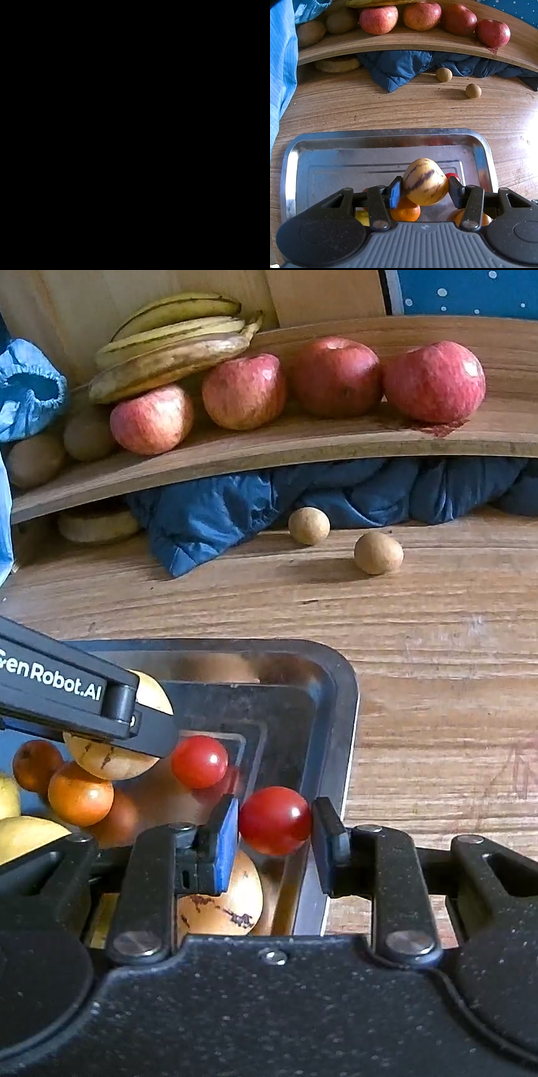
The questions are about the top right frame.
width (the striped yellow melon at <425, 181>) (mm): 42
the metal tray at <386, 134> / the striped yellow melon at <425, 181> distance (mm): 94
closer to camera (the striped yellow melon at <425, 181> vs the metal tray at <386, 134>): striped yellow melon
